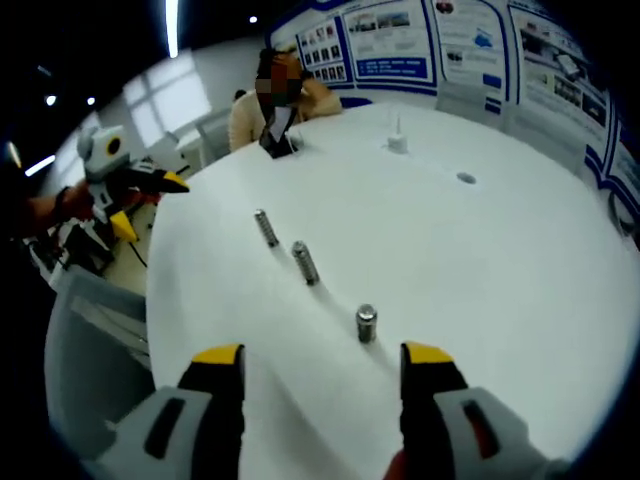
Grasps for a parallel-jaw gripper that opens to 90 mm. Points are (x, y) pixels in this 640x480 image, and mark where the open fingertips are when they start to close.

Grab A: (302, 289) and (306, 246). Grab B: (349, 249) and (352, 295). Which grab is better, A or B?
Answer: A

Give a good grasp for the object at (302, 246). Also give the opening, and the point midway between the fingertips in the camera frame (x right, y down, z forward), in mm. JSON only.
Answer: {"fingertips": [[289, 273], [323, 260]], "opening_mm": 38, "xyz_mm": [-17, 20, 213]}

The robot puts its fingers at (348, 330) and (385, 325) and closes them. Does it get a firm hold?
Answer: Yes

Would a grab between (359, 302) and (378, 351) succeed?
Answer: Yes

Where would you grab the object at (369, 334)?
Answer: [[342, 349], [388, 305]]

